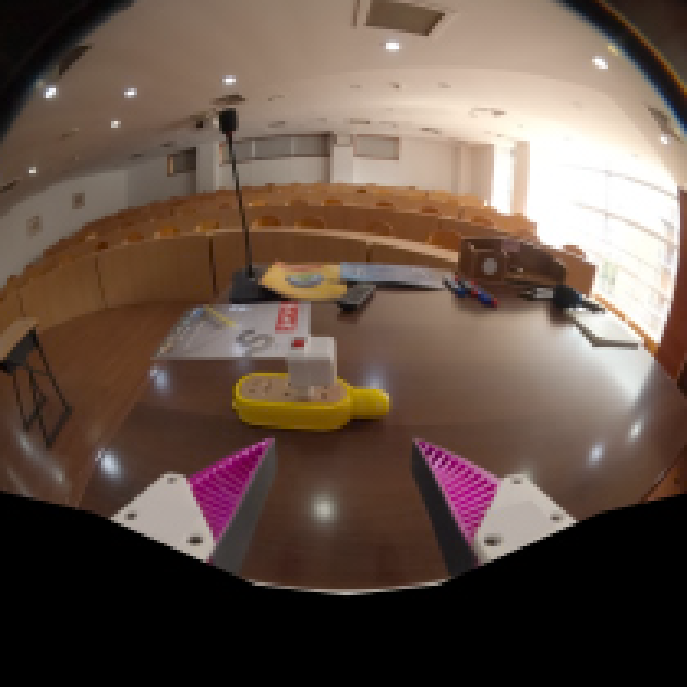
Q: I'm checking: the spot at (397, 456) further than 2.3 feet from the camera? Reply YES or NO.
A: NO.
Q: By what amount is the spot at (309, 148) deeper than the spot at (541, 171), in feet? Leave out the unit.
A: 6.8
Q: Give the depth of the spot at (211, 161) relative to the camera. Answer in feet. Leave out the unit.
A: 18.9
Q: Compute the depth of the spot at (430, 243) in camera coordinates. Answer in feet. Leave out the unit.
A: 8.7
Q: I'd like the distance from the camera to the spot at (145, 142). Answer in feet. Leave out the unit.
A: 10.7
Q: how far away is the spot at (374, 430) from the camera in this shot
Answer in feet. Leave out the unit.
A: 1.0
